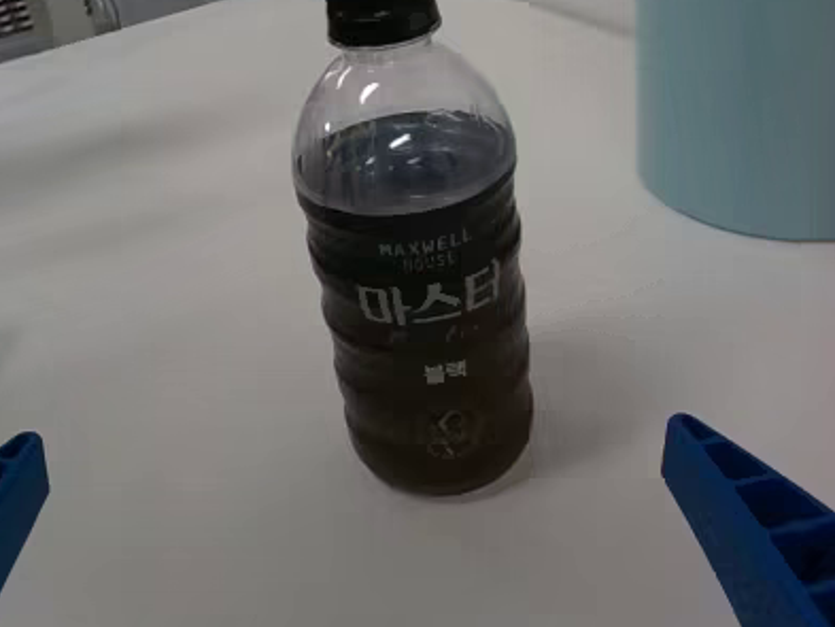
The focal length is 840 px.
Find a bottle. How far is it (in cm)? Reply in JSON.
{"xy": [402, 175], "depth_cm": 23.1}
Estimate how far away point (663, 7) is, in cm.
38.7
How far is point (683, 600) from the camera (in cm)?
24.6
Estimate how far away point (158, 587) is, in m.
0.279
